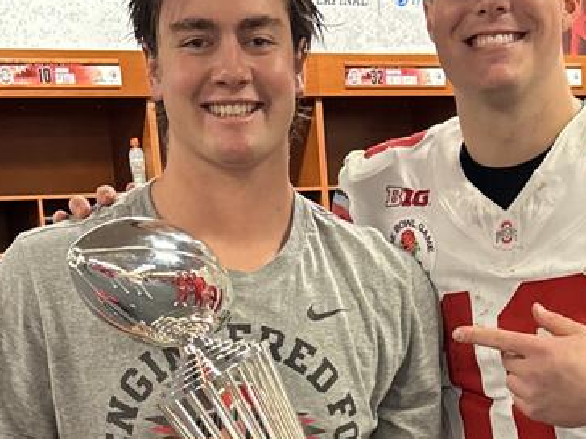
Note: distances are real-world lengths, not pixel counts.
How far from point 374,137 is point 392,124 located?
0.15 metres

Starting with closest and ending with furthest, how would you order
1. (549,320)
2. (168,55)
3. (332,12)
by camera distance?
(549,320) < (168,55) < (332,12)

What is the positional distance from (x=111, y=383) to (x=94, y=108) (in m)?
4.11

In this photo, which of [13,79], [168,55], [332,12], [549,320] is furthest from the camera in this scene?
[332,12]

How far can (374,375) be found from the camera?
45.2 inches

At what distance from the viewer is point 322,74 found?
484cm

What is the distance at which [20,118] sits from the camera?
191 inches

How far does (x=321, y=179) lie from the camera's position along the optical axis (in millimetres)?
4783

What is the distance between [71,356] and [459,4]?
2.49 feet

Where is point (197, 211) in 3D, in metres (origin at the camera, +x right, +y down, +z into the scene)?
(-0.13, -0.01, 1.18)

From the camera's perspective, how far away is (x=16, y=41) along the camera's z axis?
4806 mm

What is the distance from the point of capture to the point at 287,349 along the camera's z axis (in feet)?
3.61

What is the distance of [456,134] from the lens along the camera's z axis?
147 cm

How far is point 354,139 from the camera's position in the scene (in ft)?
17.9

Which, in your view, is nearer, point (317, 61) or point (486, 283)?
point (486, 283)

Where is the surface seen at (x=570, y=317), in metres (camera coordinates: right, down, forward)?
(0.41, 0.15, 1.23)

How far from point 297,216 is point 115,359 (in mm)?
321

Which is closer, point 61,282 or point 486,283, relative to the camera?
point 61,282

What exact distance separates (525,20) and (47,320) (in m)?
0.80

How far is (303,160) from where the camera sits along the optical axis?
4.90 meters

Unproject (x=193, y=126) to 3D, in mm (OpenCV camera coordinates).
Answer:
(-128, -122, 1128)

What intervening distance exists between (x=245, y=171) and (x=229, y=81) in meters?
0.13

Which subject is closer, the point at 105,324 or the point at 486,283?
the point at 105,324
